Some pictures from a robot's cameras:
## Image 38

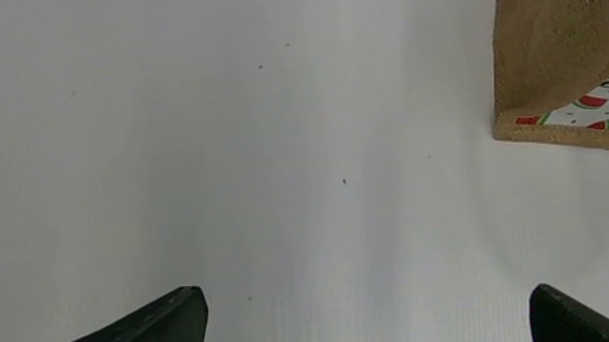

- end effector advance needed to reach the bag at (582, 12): 18.7cm.
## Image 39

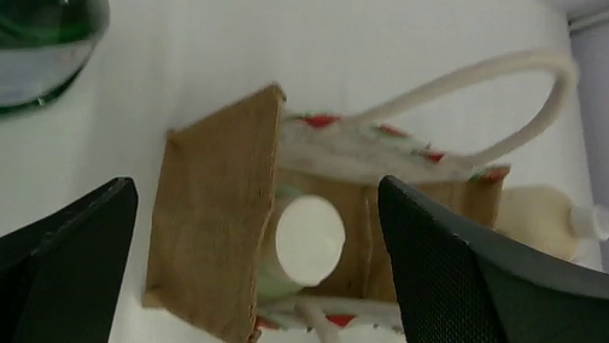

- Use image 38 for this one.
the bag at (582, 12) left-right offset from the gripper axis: Right by 11.1cm.
